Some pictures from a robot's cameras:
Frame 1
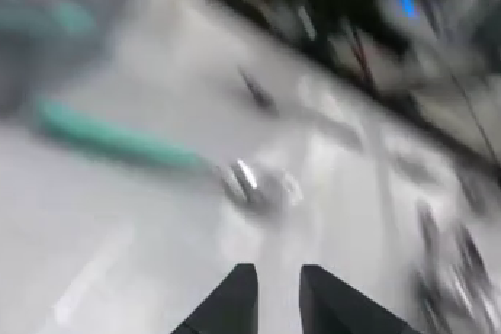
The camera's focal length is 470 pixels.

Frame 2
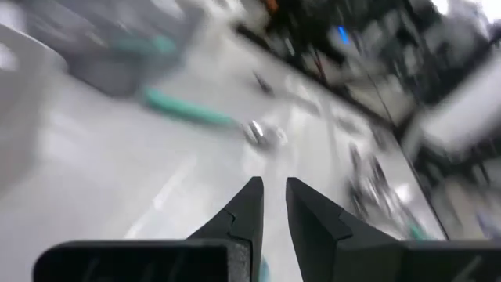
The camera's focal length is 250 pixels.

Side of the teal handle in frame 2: left.
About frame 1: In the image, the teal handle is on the left.
